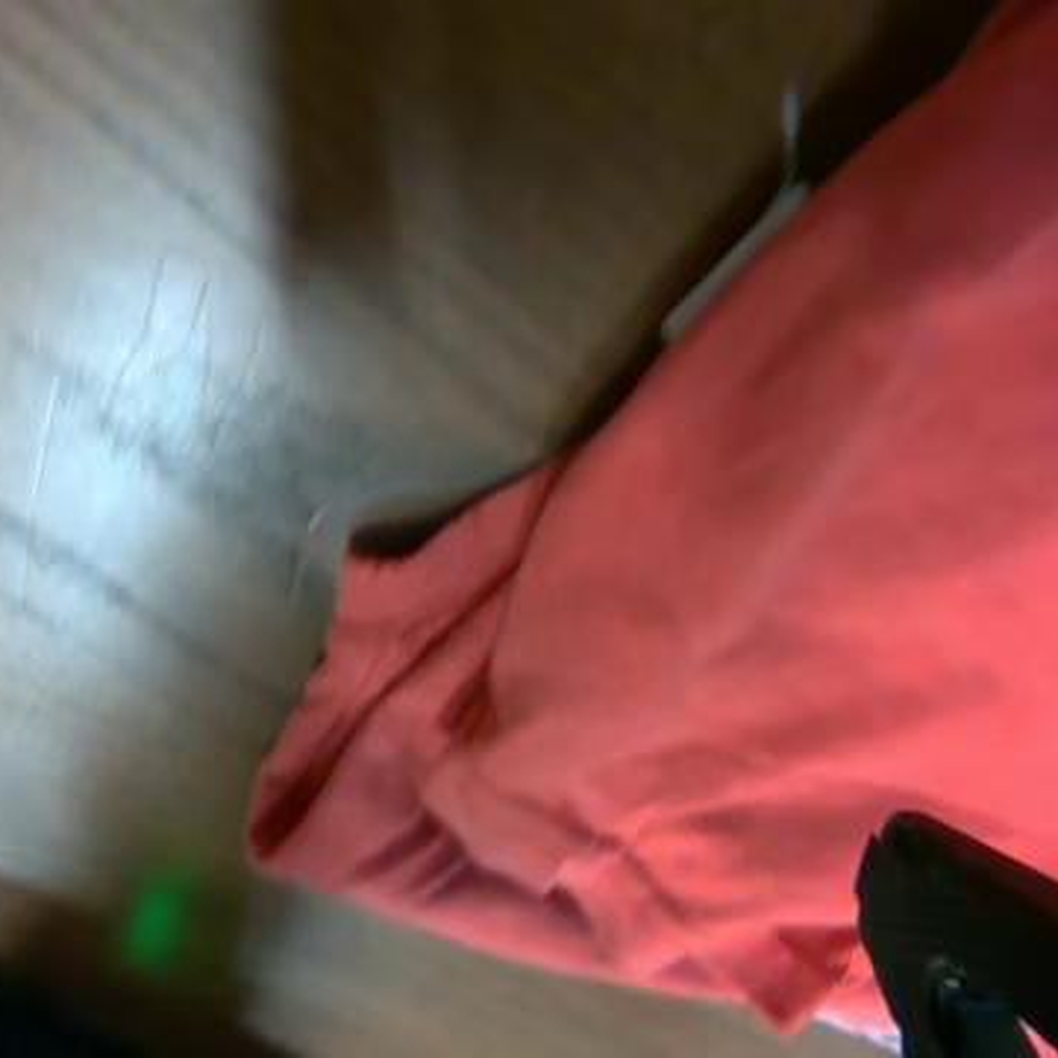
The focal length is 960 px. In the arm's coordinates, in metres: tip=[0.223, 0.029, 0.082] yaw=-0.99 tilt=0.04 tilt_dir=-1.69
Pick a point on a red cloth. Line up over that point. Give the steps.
Red cloth: at (921, 571)
Spot straight below the gripper: (390, 473)
Offset right in the image ~ 0.091 m
Offset up in the image ~ -0.007 m
Image right, in the arm's axes = (cos(yaw), sin(yaw)) = (cos(-0.99), sin(-0.99)) = (0.549, -0.836)
Image up, in the arm's axes = (-sin(yaw), cos(yaw)) = (0.836, 0.549)
Move = offset right * image right + offset up * image up = 0.091 * (0.549, -0.836) + (-0.007) * (0.836, 0.549) = (0.044, -0.080) m
New position = tip + move = (0.223, 0.029) + (0.044, -0.080) = (0.267, -0.051) m
Length of the move = sqrt(0.044**2 + (-0.080)**2) = 0.091 m
Lined up to begin with (within 0.02 m)? 0.091 >= 0.02, so no
